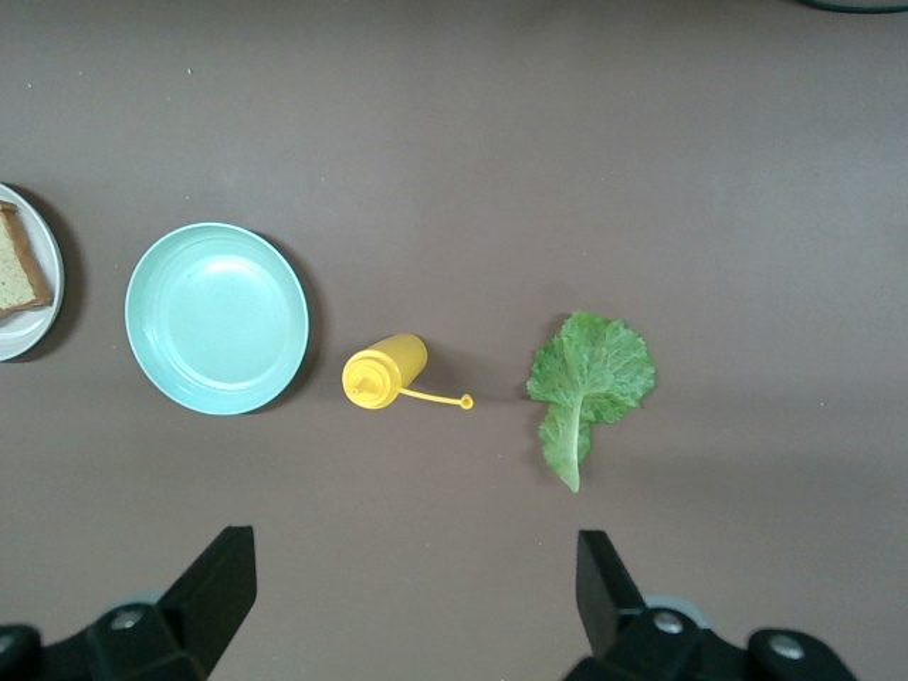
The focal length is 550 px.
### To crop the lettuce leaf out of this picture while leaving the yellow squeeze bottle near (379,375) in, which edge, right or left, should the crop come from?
Right.

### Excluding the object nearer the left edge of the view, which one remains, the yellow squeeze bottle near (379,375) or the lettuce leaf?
The lettuce leaf.

